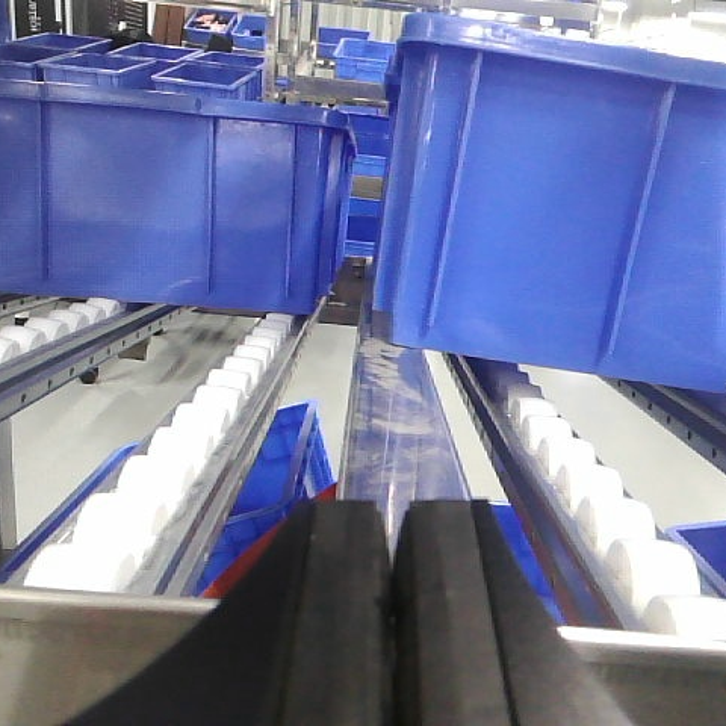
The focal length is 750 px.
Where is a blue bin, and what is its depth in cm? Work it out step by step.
Pixel: (625, 212)
Edge pixels: (616, 375), (663, 55)
Size in pixels = √((663 - 616)² + (375 - 55)²) = 323 px
Physical size ≈ 17.8 cm
Distance from the camera = focal length × physical size / size in pixels = 750 × 17.8 / 323 = 41.3 cm
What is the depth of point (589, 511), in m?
0.298
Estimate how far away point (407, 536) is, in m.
0.095
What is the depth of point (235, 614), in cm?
7.8
